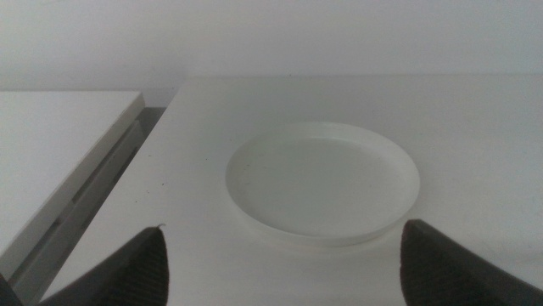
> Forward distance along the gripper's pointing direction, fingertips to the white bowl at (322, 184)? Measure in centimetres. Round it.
About 25 centimetres.
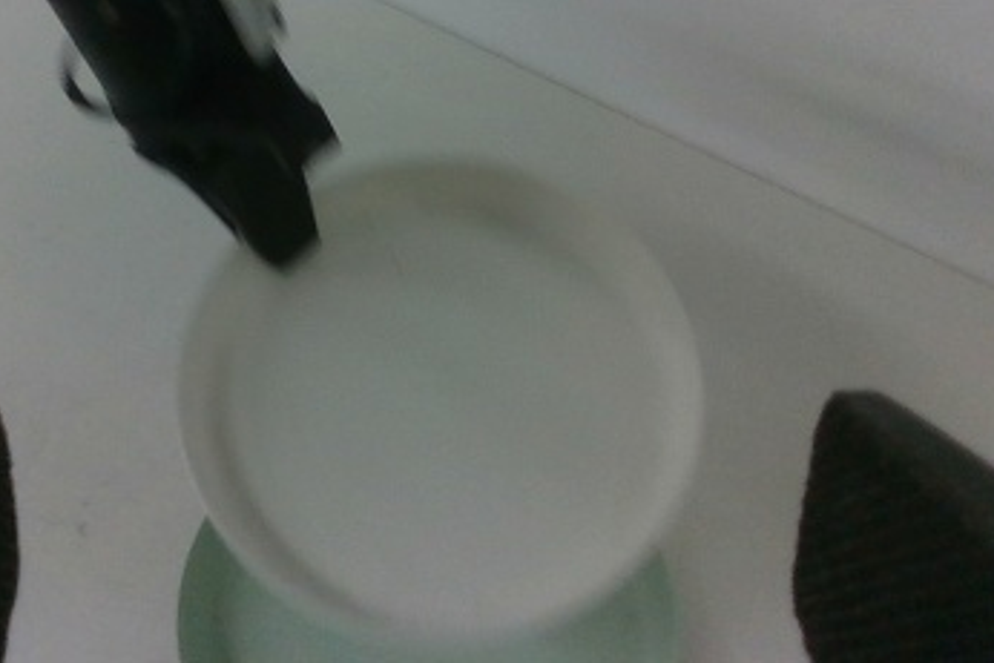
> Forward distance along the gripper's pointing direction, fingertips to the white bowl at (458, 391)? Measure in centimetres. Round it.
About 31 centimetres.
